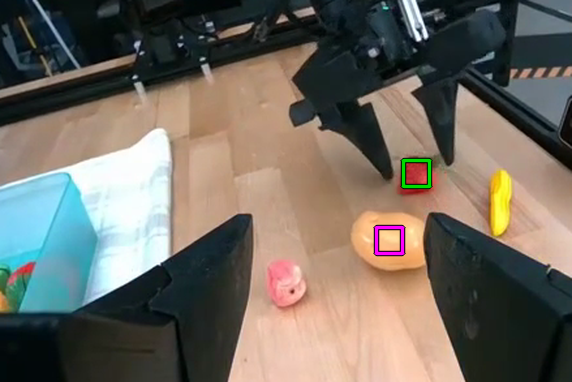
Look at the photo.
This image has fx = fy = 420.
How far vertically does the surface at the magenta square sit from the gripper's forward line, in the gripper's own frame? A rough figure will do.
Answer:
Down 9 centimeters
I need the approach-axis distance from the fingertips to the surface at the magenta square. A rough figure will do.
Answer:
15 centimeters
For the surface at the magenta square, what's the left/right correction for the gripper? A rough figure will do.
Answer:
Right 5 centimeters
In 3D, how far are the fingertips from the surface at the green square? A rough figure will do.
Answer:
26 centimeters
